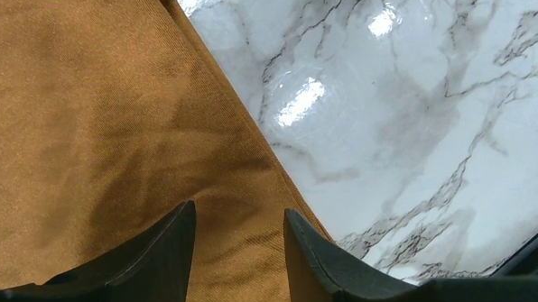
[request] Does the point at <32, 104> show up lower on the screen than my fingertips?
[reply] no
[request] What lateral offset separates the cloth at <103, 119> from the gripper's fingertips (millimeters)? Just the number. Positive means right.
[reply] -60
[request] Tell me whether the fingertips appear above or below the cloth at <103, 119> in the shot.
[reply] below
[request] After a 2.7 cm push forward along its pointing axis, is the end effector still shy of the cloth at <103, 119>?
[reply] yes
